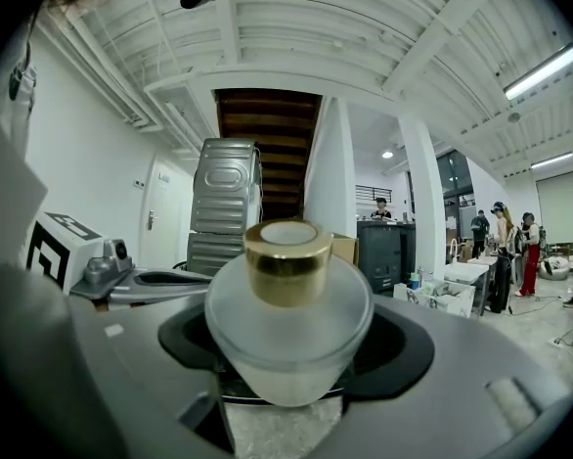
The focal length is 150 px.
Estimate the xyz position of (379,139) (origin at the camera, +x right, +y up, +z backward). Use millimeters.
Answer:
(3546, 3405, -4471)

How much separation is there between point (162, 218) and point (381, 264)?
11.450ft

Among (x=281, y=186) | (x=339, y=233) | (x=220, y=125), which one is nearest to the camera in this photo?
(x=339, y=233)

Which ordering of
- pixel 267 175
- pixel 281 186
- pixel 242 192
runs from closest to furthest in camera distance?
1. pixel 242 192
2. pixel 267 175
3. pixel 281 186

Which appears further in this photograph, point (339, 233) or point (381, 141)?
point (381, 141)

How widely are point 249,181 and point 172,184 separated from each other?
2477mm

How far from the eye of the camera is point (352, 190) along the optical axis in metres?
1.166

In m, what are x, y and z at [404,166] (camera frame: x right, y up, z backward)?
(5.407, 2.829, -5.327)

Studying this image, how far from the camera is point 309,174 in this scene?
2.535 metres

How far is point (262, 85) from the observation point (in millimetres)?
1114

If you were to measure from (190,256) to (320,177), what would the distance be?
1.756m

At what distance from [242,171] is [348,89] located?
1.363 metres

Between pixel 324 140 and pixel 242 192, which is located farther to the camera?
pixel 324 140

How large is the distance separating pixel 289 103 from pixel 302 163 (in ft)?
2.809

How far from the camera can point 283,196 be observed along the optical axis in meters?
2.668

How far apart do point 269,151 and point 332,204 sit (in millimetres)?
1264

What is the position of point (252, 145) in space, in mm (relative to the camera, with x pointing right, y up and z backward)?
(-295, 718, -1147)

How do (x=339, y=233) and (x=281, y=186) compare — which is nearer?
(x=339, y=233)

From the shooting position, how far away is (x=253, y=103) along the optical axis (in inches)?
54.42

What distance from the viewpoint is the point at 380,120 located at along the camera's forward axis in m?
3.572

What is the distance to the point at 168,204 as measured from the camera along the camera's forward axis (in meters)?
2.487

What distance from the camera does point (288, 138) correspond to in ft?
5.956

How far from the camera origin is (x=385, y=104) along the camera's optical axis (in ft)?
3.693
